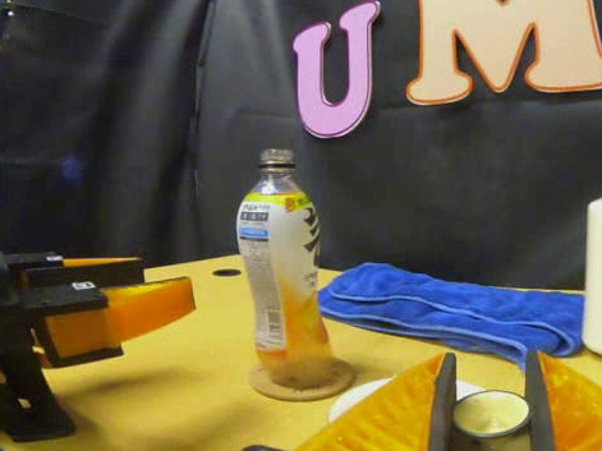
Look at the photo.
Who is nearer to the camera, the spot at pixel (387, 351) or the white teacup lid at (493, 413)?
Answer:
Closer: the white teacup lid at (493, 413)
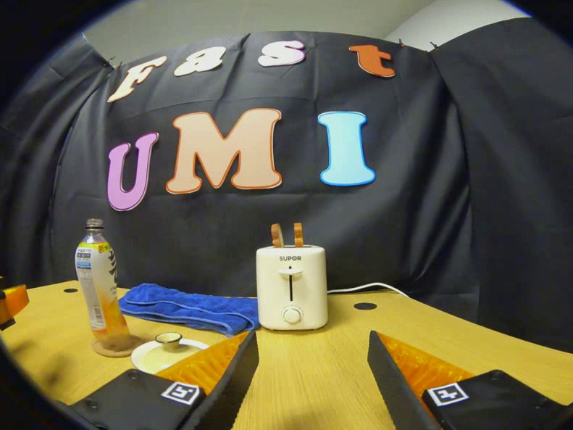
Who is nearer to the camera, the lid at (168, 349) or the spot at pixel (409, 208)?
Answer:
Closer: the lid at (168, 349)
